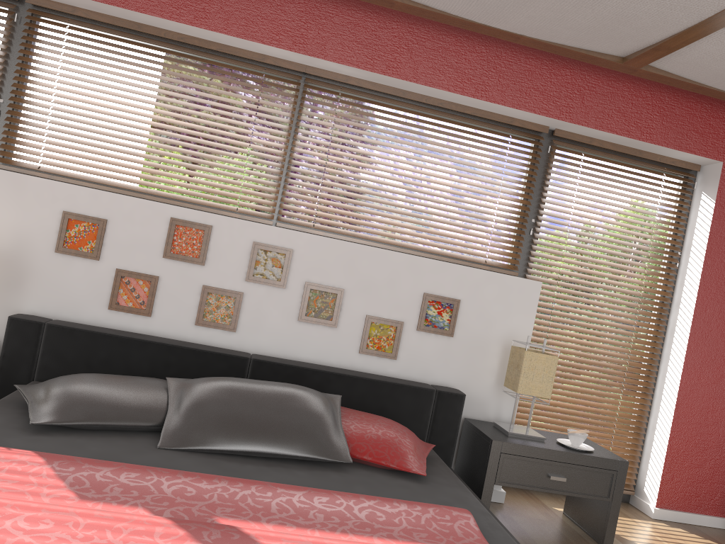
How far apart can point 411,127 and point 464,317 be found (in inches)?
44.4

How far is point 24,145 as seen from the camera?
317 centimetres

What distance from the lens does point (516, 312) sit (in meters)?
3.35

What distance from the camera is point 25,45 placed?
3.17 meters

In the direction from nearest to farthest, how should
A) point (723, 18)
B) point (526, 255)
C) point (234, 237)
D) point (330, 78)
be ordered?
point (723, 18), point (234, 237), point (330, 78), point (526, 255)

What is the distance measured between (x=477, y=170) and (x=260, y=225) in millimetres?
1337

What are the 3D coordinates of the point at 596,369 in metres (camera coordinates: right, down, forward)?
(1.39, 0.58, 3.74)

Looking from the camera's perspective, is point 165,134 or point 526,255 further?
point 526,255

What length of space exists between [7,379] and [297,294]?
135cm

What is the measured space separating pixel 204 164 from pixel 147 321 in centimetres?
91

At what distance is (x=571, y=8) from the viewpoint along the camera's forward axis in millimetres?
2649

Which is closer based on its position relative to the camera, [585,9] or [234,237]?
[585,9]

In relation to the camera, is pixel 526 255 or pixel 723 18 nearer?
pixel 723 18

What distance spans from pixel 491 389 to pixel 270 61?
2114mm

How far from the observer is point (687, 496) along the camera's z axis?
12.0 ft

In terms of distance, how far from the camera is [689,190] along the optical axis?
384 cm

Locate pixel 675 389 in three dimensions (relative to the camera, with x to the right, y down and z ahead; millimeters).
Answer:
(1825, 683, 3658)

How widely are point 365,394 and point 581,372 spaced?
146 cm

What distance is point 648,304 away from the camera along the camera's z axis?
12.6 ft

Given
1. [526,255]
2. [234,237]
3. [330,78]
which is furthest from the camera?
[526,255]

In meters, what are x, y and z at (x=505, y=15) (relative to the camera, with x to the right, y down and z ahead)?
(0.66, -1.18, 2.89)

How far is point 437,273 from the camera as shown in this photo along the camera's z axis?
10.7ft

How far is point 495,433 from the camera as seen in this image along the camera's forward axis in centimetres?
304
